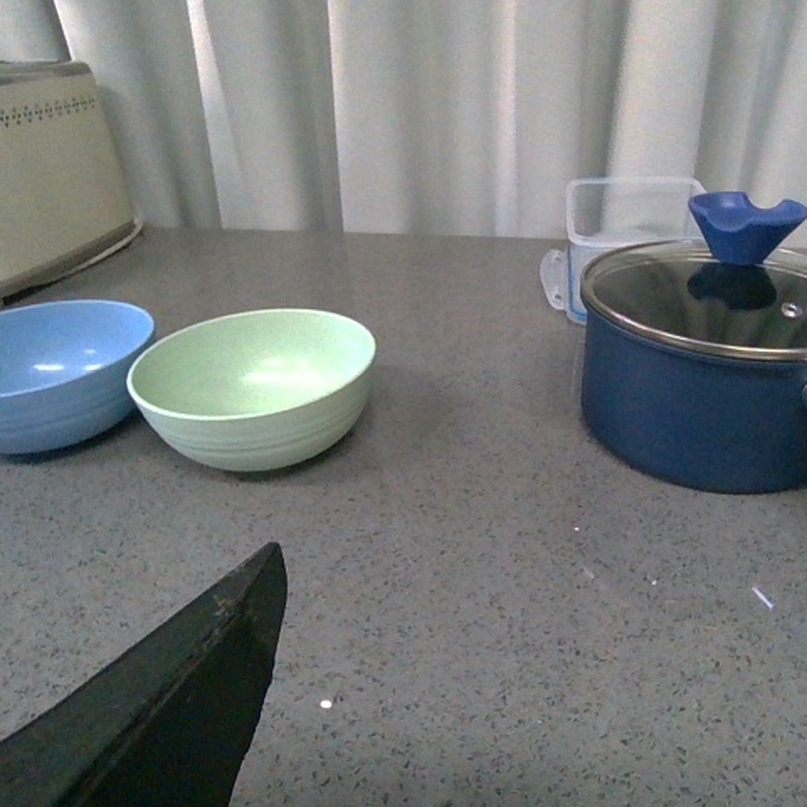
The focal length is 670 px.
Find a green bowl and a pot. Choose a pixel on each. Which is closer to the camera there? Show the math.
Green bowl: at (251, 390), depth ≈ 44.1 cm
Pot: at (730, 385), depth ≈ 32.9 cm
Compare the depths: 32.9 < 44.1
Closer: pot
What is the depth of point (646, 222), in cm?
74.8
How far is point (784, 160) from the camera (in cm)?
70.7
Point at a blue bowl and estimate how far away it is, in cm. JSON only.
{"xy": [42, 369], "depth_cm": 45.5}
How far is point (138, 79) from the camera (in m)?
0.740
